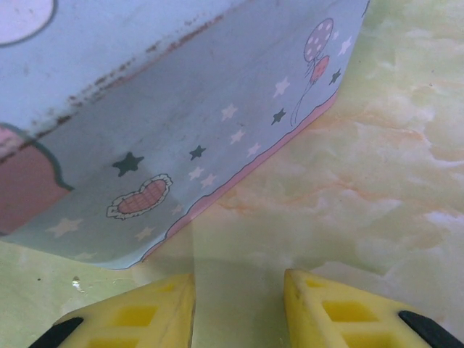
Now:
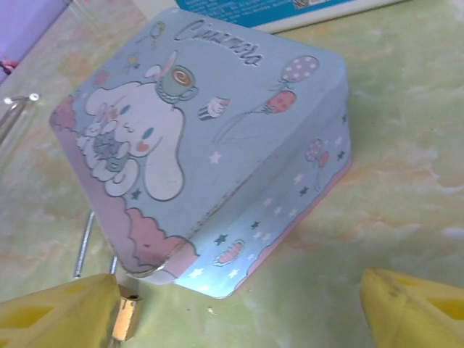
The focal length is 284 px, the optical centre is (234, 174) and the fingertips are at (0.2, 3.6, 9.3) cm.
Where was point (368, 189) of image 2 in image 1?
[342, 144]
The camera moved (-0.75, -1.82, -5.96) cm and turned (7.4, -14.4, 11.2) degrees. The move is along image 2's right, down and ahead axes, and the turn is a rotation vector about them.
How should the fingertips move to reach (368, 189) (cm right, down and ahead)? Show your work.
In image 1: (342, 144)
Lens distortion: small
With the camera's turn undone = (342, 144) rotated by (-7.4, 14.4, -11.2) degrees = (427, 149)
Disparity in x = 427 - 368 = 59 px
Pixels from centre = 427 - 234 = 193 px
Depth = (focal length · move right - pixels from centre · move ahead) / disparity = (284 · (-0.75) - 193 · (-5.96)) / 59 = (-213 - (-1150.28)) / 59 = 937.28 / 59 = 15.9 cm
Right of the camera = (x - centre x) · depth / focal length = (368 - 234) · 15.9 / 284 = 7.5 cm
Down from the camera = (y - centre y) · depth / focal length = (189 - 174) · 15.9 / 284 = 0.8 cm
From the fingertips = (right, down, depth) - fingertips = (7.5, 0.8, 15.9) - (0.2, 3.6, 9.3) = (7.3, -2.8, 6.6) cm
If I closed now, would that point be between the fingertips? no
